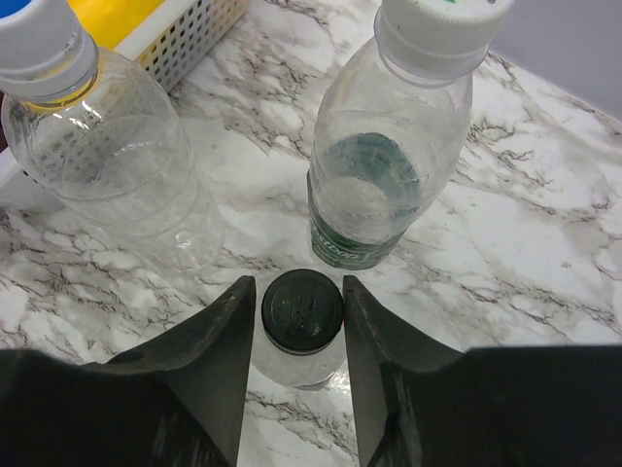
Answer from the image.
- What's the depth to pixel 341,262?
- around 236 mm
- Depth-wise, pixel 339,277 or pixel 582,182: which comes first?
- pixel 339,277
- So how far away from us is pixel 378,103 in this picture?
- around 127 mm
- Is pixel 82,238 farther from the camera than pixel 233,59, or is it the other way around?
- pixel 233,59
